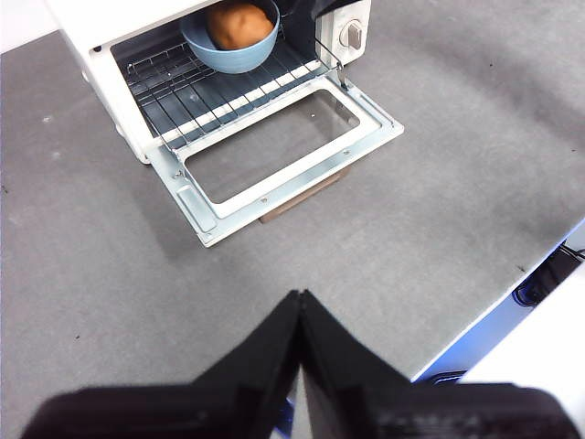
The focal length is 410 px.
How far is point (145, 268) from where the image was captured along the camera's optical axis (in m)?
0.49

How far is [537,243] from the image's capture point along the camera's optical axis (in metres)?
0.50

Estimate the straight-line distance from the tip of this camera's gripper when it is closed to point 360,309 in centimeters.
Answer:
35.1

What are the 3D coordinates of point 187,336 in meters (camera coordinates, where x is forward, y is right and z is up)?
(0.450, -0.121, -0.125)

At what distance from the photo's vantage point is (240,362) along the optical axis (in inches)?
3.40

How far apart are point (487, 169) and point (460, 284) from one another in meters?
0.17

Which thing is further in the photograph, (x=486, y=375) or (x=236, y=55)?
(x=236, y=55)

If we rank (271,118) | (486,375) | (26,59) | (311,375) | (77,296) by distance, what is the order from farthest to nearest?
(26,59), (271,118), (77,296), (486,375), (311,375)

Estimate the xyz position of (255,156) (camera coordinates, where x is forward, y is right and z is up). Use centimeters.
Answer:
(57.0, -6.0, 8.7)

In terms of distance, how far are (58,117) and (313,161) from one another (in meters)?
0.39

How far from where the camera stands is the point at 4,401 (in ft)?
1.38

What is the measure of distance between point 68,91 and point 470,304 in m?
0.64

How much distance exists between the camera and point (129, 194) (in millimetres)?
544

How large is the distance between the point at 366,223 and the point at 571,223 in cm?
24.9

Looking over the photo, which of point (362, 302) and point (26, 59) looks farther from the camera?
point (26, 59)

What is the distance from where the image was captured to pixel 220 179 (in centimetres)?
55.3

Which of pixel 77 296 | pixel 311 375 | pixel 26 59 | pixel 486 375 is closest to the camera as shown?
pixel 311 375

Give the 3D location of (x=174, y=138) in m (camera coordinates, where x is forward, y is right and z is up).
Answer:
(0.532, -0.160, 0.105)

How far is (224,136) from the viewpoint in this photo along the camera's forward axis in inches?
21.07

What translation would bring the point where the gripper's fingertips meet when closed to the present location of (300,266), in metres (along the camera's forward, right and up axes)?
(0.365, 0.000, -0.025)

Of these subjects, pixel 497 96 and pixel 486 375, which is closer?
pixel 486 375

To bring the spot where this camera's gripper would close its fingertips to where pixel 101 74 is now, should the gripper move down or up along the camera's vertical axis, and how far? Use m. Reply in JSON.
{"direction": "up", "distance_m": 0.174}

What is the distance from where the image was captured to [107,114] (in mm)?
612

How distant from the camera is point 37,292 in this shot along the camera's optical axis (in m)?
0.48

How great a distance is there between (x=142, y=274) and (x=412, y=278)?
1.031 feet

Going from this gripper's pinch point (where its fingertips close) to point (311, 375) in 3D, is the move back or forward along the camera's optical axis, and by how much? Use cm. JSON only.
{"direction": "back", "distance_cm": 2.3}

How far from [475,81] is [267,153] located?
33.8 centimetres
